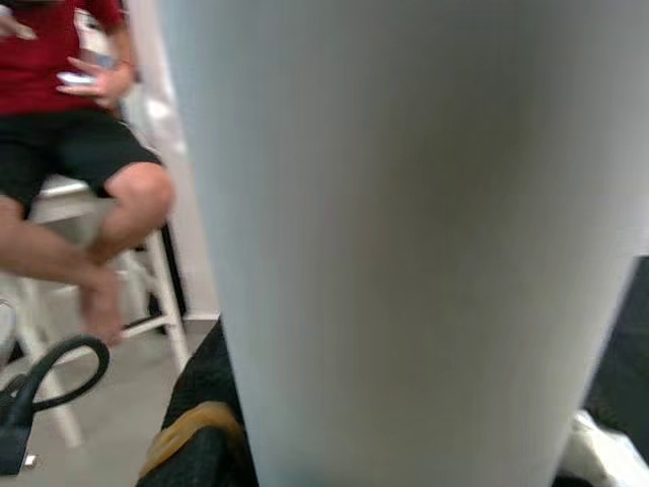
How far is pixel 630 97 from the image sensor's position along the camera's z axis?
0.107ft

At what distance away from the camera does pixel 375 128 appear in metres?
0.03

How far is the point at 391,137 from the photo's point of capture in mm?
34

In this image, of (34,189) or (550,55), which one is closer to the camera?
(550,55)

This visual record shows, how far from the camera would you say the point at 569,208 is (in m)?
0.04

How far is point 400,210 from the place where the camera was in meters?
0.04

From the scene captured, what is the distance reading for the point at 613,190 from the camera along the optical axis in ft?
0.12

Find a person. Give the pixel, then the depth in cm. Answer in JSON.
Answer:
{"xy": [61, 131], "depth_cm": 90.2}

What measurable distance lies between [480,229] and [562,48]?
1.5 centimetres

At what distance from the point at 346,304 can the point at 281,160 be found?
0.02 m

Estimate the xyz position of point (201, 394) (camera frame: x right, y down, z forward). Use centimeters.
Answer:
(-1.9, 2.5, 6.4)

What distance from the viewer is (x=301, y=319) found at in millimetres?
46

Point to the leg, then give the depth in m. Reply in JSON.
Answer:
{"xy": [405, 254], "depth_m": 0.038}

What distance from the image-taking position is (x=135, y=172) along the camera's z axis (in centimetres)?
92.5

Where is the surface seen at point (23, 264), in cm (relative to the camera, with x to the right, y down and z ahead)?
(-63.5, 6.0, 85.3)

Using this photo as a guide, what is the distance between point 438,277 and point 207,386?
0.147 feet

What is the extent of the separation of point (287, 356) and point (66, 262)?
1.05 m

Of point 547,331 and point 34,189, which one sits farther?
point 34,189
